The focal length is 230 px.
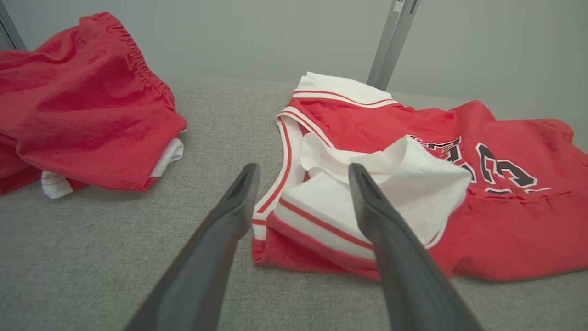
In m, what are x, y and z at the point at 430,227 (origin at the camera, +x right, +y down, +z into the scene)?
(0.081, 0.041, 0.132)

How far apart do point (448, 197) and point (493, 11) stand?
2.535ft

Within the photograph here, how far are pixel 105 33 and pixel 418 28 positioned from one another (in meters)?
0.709

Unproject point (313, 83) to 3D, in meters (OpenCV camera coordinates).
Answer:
(0.027, -0.105, 0.311)

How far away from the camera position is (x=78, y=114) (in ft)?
0.491

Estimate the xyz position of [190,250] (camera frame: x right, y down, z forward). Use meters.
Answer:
(-0.031, 0.027, 0.066)

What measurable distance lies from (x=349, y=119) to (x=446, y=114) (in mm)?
148

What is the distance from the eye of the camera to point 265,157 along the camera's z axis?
221mm

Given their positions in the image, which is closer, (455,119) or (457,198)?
(457,198)

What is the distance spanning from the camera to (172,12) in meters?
0.530

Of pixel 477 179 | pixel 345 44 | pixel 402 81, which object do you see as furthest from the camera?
pixel 402 81

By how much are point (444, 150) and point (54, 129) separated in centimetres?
34.1

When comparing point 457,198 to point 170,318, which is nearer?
point 170,318

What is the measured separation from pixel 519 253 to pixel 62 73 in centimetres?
38.0

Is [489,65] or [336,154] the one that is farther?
[489,65]

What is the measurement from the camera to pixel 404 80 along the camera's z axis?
0.705 m

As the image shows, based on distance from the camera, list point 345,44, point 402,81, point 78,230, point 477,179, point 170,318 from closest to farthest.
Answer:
1. point 170,318
2. point 78,230
3. point 477,179
4. point 345,44
5. point 402,81

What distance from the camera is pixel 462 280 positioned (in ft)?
0.510

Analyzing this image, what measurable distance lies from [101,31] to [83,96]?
63 mm

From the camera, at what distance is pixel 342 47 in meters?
0.623

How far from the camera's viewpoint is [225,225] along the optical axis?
76mm

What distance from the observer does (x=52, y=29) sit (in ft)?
1.698

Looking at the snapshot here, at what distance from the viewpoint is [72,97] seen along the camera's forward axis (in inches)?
6.00
